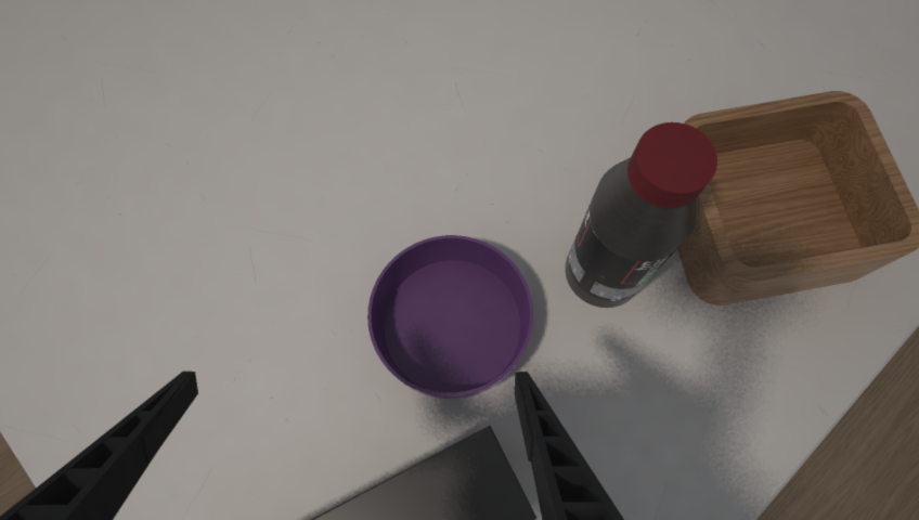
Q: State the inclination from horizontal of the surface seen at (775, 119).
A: roughly 90°
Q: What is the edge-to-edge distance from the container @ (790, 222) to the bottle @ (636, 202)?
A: roughly 2.3cm
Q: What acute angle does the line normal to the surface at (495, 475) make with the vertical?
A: roughly 0°
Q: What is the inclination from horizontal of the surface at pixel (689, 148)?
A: roughly 0°
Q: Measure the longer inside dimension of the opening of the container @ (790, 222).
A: roughly 9.3cm
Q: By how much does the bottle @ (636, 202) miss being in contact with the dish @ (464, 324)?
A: roughly 2.9cm
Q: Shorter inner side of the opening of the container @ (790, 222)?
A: roughly 8.3cm
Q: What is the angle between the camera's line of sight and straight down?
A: roughly 20°
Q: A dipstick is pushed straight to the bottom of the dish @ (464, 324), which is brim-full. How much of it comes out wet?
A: roughly 2.8cm
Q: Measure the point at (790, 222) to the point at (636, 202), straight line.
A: roughly 16.4cm
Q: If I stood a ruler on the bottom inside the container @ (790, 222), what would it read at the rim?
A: roughly 4.0cm
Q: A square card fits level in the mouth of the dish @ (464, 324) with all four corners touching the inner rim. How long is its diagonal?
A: roughly 8.2cm
